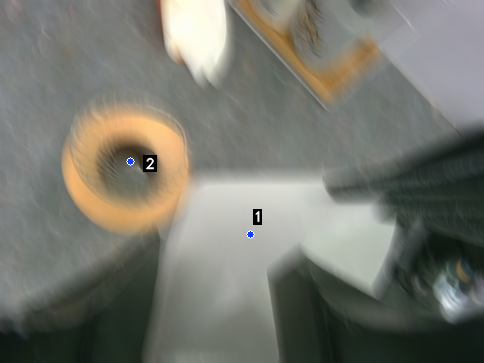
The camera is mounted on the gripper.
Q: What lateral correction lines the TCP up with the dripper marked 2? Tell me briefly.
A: For the dripper marked 2: 8.4 cm to the left.
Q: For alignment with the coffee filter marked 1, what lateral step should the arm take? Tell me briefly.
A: It comes to 1.5 cm to the right.
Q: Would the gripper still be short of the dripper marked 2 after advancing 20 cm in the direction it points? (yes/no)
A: No.
